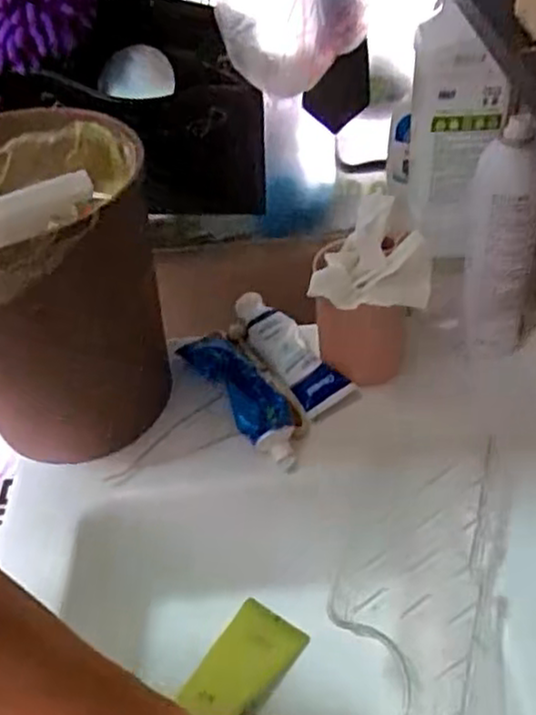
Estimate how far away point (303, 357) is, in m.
0.692
